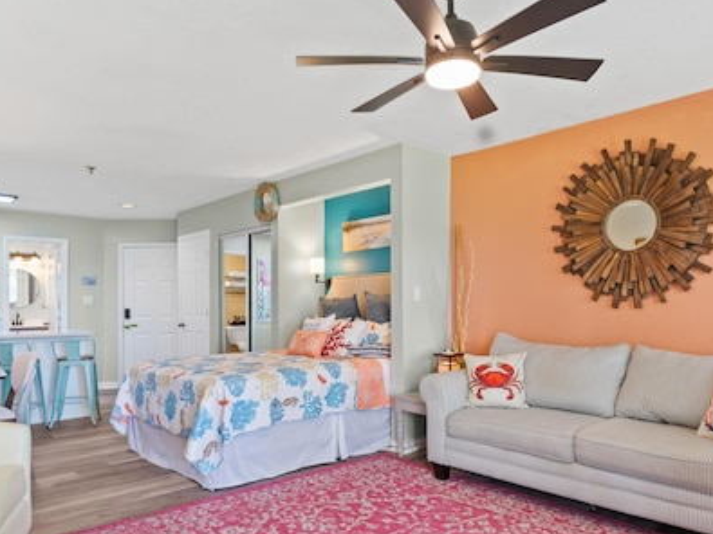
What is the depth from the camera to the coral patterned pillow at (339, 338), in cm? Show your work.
Edge pixels: (345, 318), (331, 356)
Physical size parallel to the image plane ~ 35.2 cm
Size in pixels = sqrt((345 - 331)**2 + (356 - 318)**2) = 40 px
Focal length ~ 540 px
Depth = focal length * physical size / size in pixels = 540 * 35.2 / 40 = 475.2 cm
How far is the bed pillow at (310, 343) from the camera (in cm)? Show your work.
Edge pixels: (289, 343), (325, 343)
Physical size parallel to the image plane ~ 32.4 cm
Size in pixels = 325 - 289 = 36 px
Depth = focal length * physical size / size in pixels = 540 * 32.4 / 36 = 486.0 cm
